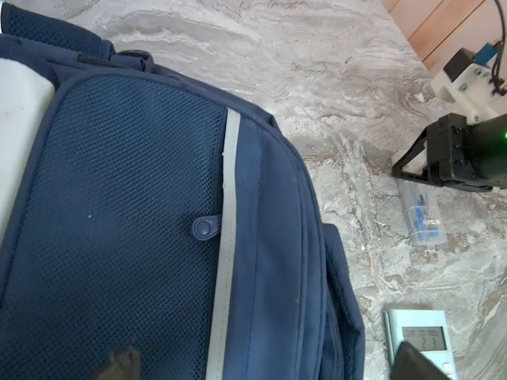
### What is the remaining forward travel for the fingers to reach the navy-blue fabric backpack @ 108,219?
65 millimeters

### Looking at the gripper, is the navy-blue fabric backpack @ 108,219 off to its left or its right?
left

